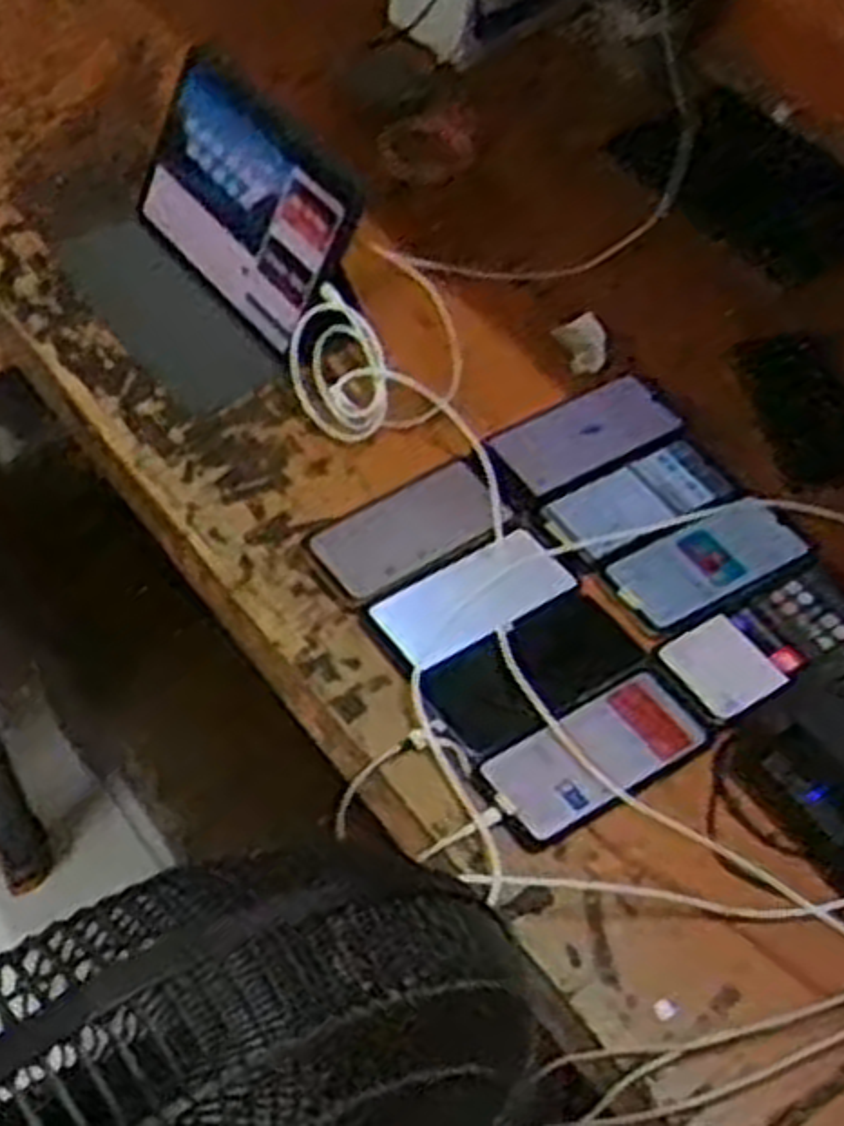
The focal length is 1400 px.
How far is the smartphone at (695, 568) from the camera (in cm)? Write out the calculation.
Opposite edges: (625, 603), (783, 520)
Real span across the view ≈ 14.0 cm
Span in pixels = √((783 - 625)² + (603 - 520)²) = 178 px
Depth = focal length × real span / span in pixels = 1400 × 14.0 / 178 = 110.1 cm
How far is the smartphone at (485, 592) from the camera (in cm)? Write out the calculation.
Opposite edges: (391, 644), (556, 557)
Real span across the view ≈ 14.3 cm
Span in pixels = √((556 - 391)² + (644 - 557)²) = 187 px
Depth = focal length × real span / span in pixels = 1400 × 14.3 / 187 = 107.1 cm
